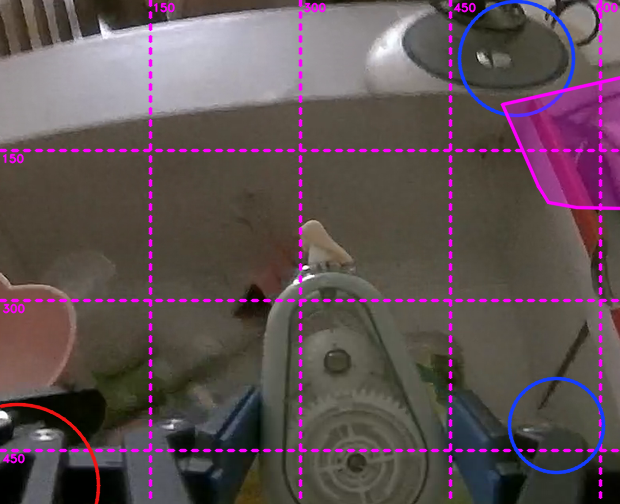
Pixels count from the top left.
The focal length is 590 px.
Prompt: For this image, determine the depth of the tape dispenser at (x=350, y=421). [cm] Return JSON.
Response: {"result_cm": 12.5}

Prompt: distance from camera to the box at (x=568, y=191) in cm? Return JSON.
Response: {"result_cm": 20.1}

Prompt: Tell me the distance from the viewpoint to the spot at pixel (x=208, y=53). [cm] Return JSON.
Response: {"result_cm": 46.7}

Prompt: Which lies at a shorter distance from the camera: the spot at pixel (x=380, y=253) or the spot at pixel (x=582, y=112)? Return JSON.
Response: {"result": "spot at pixel (x=380, y=253)"}

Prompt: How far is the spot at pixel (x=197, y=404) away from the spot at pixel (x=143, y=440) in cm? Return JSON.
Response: {"result_cm": 15.6}

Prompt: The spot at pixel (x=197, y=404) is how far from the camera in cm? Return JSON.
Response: {"result_cm": 24.3}

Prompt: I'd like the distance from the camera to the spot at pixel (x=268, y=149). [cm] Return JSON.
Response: {"result_cm": 25.6}

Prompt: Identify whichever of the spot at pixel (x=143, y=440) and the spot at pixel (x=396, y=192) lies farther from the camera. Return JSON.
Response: {"result": "spot at pixel (x=396, y=192)"}

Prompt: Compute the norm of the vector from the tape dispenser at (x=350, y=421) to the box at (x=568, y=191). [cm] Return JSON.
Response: {"result_cm": 12.9}

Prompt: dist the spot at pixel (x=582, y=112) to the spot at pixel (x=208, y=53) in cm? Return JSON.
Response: {"result_cm": 29.6}

